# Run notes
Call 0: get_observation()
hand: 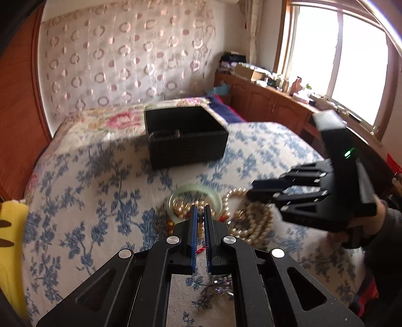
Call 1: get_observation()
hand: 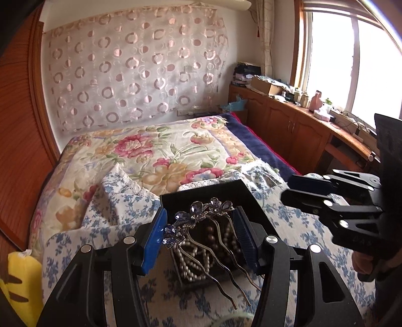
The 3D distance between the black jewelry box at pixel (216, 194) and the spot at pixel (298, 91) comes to 1.78 m.
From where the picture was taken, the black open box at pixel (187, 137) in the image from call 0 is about 0.22 m away.
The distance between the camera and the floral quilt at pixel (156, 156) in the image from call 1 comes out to 0.87 m.
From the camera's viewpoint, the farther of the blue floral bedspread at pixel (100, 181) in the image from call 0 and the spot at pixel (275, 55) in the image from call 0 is the spot at pixel (275, 55) in the image from call 0.
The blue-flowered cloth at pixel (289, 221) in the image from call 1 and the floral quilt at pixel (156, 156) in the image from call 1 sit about 0.78 m from each other.
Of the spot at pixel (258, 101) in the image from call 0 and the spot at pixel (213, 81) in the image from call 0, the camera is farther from the spot at pixel (213, 81) in the image from call 0.
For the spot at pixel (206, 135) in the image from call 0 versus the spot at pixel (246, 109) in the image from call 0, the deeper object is the spot at pixel (246, 109) in the image from call 0.
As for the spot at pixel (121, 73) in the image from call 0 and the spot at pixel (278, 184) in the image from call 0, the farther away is the spot at pixel (121, 73) in the image from call 0.
